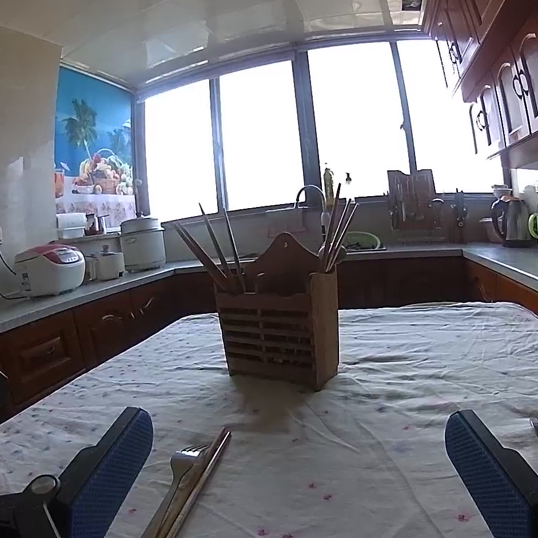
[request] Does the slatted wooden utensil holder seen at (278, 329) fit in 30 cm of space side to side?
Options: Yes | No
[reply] Yes
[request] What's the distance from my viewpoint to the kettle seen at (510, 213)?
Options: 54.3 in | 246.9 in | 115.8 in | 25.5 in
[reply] 54.3 in
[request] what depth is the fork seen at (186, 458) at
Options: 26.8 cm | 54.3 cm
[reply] 26.8 cm
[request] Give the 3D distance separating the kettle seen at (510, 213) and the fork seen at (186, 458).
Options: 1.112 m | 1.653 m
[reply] 1.653 m
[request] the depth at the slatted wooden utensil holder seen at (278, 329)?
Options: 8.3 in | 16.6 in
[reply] 16.6 in
